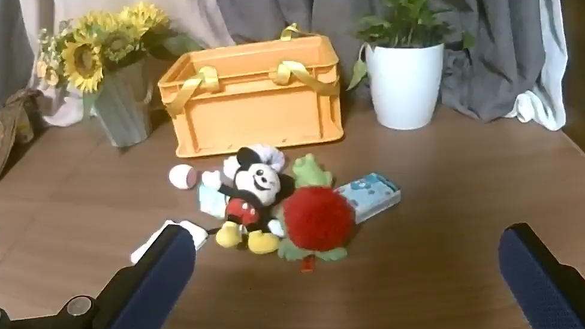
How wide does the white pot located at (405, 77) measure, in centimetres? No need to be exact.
~12 cm
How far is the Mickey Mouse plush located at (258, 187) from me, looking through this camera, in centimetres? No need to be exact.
~45 cm
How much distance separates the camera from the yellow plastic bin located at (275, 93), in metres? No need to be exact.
~0.57 m
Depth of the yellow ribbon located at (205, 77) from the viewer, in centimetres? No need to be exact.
~53 cm
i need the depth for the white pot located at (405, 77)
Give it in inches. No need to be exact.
~23 in
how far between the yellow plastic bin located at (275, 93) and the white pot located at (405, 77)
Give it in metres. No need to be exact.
~0.21 m
